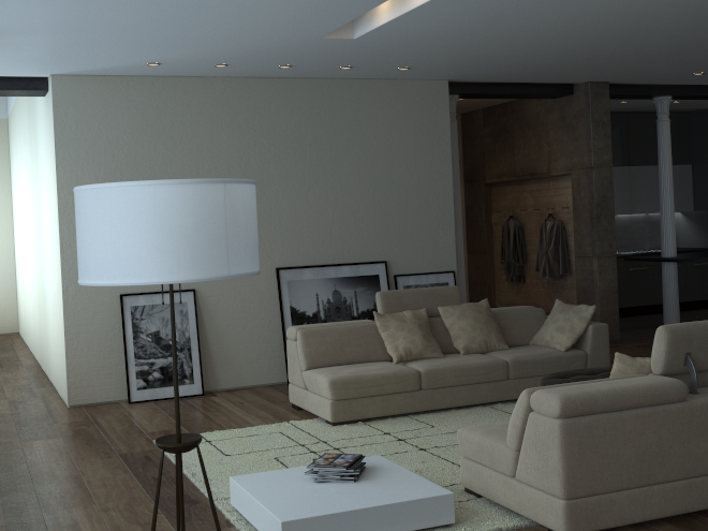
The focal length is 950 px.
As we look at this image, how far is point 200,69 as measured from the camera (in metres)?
8.54

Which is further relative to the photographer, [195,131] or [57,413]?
[195,131]

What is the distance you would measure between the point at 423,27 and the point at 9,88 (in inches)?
154

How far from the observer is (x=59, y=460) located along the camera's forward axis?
655cm

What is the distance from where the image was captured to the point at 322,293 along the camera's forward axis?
370 inches

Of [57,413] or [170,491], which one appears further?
[57,413]

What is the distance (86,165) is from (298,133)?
81.7 inches

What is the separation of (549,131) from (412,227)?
104 inches

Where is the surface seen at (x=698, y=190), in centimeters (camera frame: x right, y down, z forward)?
(525, -115, 1457)

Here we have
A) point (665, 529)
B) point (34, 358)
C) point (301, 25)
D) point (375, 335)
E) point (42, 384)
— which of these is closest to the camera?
point (665, 529)

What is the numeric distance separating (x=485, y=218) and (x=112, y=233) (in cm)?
992

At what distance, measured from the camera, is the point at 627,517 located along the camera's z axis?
180 inches

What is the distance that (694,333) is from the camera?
16.1ft

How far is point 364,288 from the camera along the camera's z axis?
377 inches

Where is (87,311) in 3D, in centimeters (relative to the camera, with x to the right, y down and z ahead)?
(-242, 42, 860)

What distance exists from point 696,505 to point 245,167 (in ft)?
18.4

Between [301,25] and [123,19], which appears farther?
[301,25]

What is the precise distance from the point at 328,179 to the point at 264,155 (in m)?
0.71

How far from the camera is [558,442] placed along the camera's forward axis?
4.45 m

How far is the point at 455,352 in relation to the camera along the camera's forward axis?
26.8ft

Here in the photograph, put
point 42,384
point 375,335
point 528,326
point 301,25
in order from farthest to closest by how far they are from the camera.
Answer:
point 42,384
point 528,326
point 375,335
point 301,25

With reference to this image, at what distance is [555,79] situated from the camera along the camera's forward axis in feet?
34.1

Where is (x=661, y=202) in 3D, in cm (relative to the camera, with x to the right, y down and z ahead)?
(376, -78, 1169)
